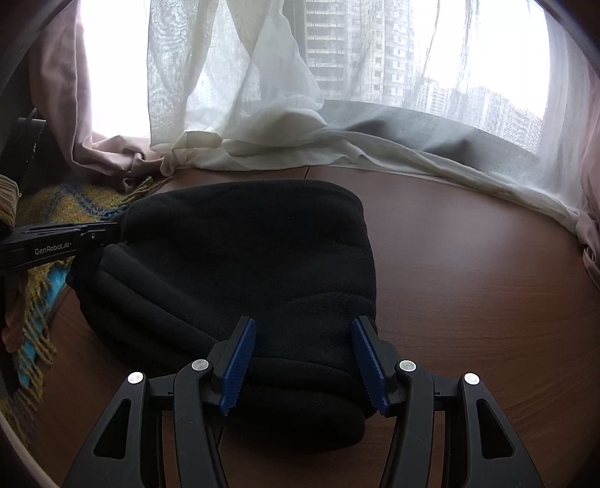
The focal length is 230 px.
[request] For this image, determine the depth of the surface at [446, 85].
[reply] 26 cm
[request] Please identify which of the surface at [299, 448] and the surface at [237, 205] is nearest the camera.
[reply] The surface at [299, 448]
[request] Does the surface at [193, 366] sit beyond the 20 cm mark from the camera?
[reply] No
[request] need distance the surface at [237, 205] to the surface at [193, 366]
[reply] 12 cm
[request] What is the range offset of the surface at [343, 225] behind the surface at [264, 317]?
[reply] 4 cm
[request] Report the depth value at the surface at [479, 223].
[reply] 25 cm
[request] Between the surface at [479, 223] and the surface at [446, 85], how far is it?
[reply] 26 cm
